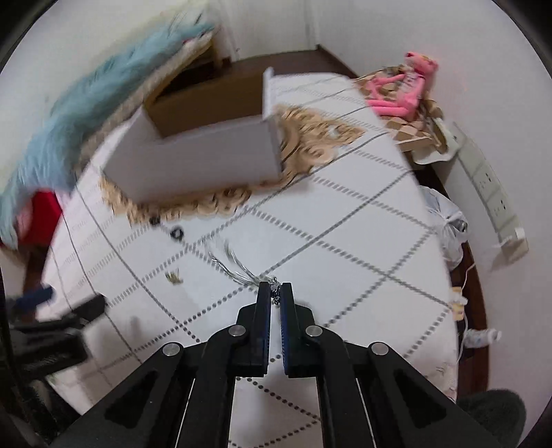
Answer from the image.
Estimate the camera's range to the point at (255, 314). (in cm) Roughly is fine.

Approximately 8 centimetres.

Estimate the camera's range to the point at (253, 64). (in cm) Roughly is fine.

Approximately 162 centimetres.

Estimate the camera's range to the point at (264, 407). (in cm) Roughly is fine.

Approximately 10 centimetres.

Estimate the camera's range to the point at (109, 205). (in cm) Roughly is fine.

Approximately 23 centimetres.

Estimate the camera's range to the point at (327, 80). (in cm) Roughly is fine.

Approximately 31 centimetres.

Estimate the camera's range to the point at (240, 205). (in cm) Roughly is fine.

Approximately 19 centimetres.

